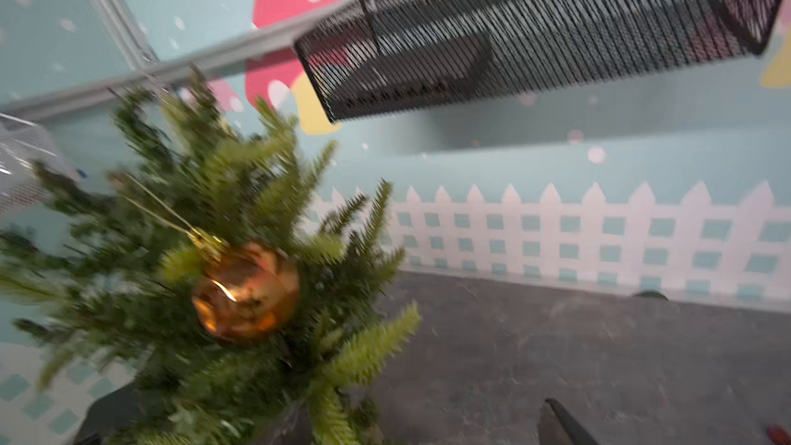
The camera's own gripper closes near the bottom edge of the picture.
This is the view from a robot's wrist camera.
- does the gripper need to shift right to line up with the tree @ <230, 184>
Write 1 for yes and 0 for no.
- 0
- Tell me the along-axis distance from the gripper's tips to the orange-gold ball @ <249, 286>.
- 6.6 cm.
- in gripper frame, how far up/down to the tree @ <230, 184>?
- Up 3.8 cm.
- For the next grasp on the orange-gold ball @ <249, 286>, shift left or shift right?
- Left.
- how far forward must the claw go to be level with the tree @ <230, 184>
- 10.5 cm.
